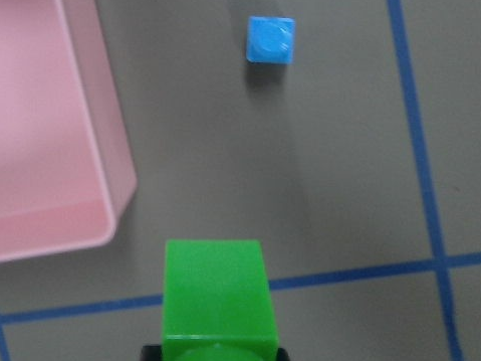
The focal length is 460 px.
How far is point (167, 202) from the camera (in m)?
0.398
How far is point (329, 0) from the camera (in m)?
0.362
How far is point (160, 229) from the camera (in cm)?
40.2
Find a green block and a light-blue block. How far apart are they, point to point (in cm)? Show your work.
Green block: pixel (218, 306), depth ≈ 13.4 cm
Light-blue block: pixel (271, 34), depth ≈ 31.6 cm
Offset in the image plane ≈ 12.4 cm
Depth offset = 31.6 - 13.4 = 18.2 cm
Distance = √(offset in the image plane² + depth offset²) = √(12.4² + 18.2²) = 22.0 cm
